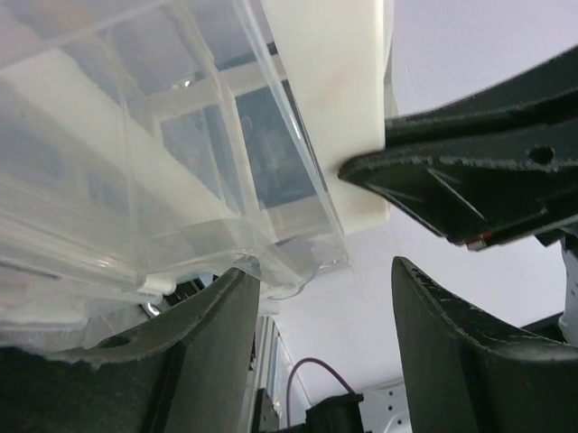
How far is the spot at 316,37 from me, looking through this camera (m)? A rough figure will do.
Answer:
~0.10 m
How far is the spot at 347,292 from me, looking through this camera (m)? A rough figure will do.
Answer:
~0.77 m
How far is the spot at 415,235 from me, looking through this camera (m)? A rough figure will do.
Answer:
~0.72 m
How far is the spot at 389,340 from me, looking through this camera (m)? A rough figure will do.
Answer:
~0.81 m
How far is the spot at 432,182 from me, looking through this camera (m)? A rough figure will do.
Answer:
~0.17 m
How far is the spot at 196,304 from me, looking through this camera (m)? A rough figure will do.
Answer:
~0.10 m
